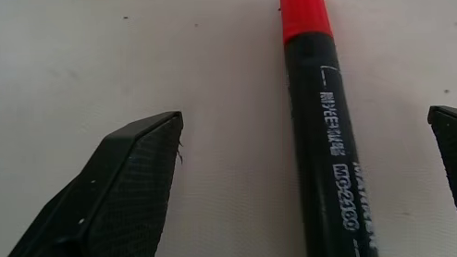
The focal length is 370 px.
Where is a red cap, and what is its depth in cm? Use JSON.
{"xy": [304, 15], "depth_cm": 12.7}
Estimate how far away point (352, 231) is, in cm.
9.1
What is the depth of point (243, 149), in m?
0.12
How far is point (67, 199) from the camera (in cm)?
6.1
